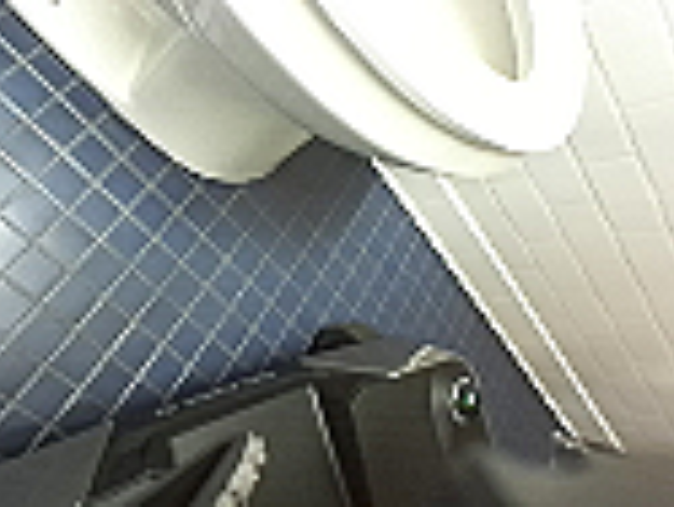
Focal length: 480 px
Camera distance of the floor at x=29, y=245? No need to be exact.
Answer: 0.56 m
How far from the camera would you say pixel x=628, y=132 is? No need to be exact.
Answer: 0.67 m
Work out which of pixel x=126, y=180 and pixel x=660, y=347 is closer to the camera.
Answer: Pixel x=126, y=180
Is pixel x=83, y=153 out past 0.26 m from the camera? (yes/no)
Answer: Yes
